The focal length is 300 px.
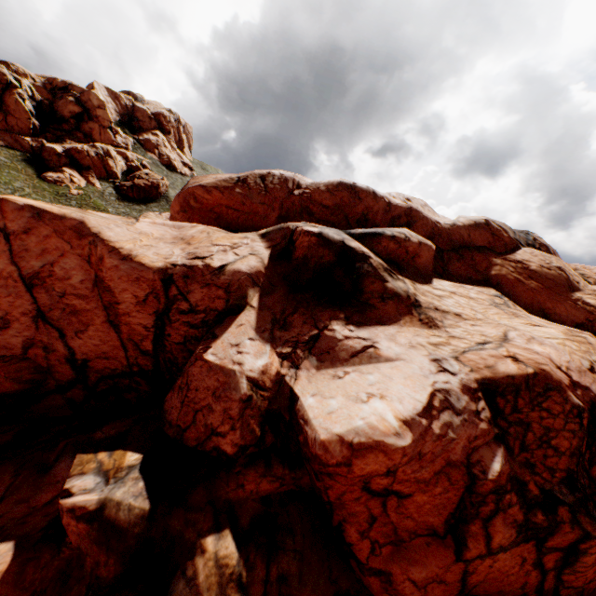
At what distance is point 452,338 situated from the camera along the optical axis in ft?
48.5

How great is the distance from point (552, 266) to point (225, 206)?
87.9ft

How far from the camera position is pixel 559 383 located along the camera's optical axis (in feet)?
38.0

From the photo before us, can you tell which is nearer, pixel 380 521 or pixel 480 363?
pixel 380 521

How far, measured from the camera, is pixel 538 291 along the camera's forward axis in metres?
22.3

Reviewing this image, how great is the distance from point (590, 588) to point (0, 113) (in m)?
78.8

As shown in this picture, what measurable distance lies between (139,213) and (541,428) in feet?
189

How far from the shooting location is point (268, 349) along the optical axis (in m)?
13.9

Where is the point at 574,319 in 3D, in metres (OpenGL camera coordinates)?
(19.81, -1.57, -21.38)

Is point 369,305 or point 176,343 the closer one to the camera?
point 176,343

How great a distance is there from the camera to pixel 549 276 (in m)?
23.3

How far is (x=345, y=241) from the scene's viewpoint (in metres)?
18.7

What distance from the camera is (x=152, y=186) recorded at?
5600 cm

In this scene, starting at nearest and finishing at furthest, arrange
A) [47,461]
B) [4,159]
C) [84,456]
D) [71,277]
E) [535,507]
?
[535,507] → [84,456] → [47,461] → [71,277] → [4,159]

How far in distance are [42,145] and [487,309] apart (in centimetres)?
6809

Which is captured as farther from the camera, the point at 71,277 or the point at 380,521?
the point at 71,277

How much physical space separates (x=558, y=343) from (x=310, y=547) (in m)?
13.8

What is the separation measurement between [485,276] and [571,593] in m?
17.7

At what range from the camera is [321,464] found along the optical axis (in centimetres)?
983

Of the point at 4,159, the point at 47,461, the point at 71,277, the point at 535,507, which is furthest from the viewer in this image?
the point at 4,159

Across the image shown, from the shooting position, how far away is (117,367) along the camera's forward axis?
16250 millimetres

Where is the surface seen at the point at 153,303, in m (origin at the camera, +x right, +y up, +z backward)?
(-7.59, -0.27, -15.62)

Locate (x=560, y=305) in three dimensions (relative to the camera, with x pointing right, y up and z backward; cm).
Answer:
(1913, -58, -2175)
